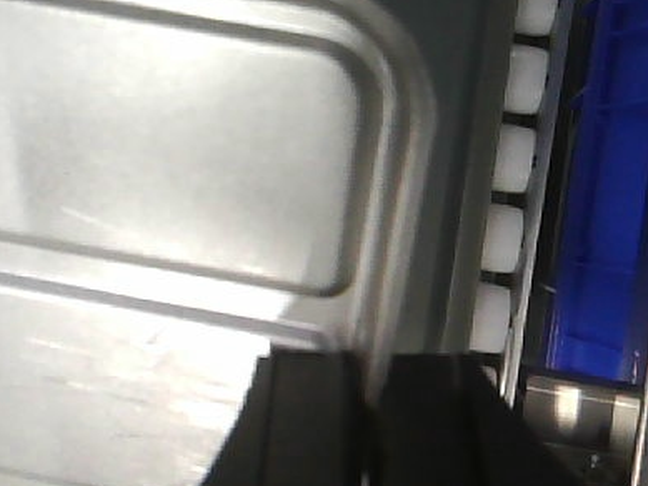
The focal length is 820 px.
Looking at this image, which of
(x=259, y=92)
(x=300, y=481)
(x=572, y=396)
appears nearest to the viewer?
(x=300, y=481)

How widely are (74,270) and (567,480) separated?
0.109 meters

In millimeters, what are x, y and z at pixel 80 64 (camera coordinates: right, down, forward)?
(-47, -34, 158)

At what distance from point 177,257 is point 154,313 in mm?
12

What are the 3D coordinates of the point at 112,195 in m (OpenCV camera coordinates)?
(-0.041, -0.009, 0.162)

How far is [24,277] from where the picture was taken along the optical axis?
0.164 meters

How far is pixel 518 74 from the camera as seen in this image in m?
0.338

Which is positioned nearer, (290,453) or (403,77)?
(290,453)

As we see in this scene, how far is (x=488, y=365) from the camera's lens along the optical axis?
13.04 inches

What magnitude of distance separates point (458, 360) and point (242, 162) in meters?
0.066

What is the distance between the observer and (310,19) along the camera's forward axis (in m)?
0.152

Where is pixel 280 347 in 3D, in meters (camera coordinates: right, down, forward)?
(-0.008, 0.020, 0.159)

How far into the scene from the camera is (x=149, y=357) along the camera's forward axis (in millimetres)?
163

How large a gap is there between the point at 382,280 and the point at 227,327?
31 mm

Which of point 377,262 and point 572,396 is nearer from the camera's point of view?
point 377,262

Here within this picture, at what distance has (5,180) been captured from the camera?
16.2 cm

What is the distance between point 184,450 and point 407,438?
3.27 inches

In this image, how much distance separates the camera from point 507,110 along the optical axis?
1.099 feet

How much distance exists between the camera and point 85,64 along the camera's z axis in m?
0.158

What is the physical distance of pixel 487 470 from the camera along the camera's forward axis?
0.085 metres

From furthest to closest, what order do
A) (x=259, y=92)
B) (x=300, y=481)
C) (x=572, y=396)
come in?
(x=572, y=396) > (x=259, y=92) > (x=300, y=481)

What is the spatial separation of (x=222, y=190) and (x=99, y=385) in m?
0.045

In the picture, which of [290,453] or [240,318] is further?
[240,318]
